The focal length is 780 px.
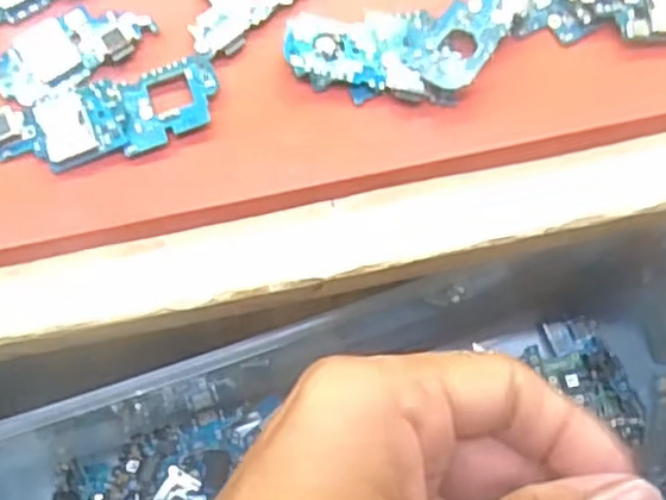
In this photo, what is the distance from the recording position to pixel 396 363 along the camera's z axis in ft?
0.581

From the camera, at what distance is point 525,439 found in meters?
0.193

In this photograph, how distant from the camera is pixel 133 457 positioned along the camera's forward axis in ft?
0.928

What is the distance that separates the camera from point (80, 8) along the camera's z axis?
0.212 m

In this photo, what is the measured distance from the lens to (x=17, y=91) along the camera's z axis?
204 mm

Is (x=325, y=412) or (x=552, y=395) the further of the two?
(x=552, y=395)

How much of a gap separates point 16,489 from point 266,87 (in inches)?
7.58

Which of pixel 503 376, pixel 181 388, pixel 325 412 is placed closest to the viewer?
pixel 325 412

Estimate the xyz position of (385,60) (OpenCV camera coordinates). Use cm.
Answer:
(1.4, -5.0, 20.5)

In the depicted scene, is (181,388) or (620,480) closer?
(620,480)

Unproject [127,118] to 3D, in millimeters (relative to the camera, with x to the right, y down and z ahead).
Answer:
(-53, -34, 201)

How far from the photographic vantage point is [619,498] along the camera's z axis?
174 millimetres

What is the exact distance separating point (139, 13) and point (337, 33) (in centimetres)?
5.4

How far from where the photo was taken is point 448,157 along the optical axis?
0.669ft

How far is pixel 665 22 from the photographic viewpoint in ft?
0.680

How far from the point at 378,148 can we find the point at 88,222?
0.078 m

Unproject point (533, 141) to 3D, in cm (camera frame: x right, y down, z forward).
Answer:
(5.2, -2.8, 20.6)

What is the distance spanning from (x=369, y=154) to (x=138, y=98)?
6.2 centimetres

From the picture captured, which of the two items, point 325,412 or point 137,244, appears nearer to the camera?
point 325,412

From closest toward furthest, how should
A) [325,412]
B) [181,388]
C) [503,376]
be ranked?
1. [325,412]
2. [503,376]
3. [181,388]

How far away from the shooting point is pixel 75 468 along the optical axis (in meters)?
0.283

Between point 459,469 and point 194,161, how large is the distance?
0.342 feet

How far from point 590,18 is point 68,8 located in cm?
14.1
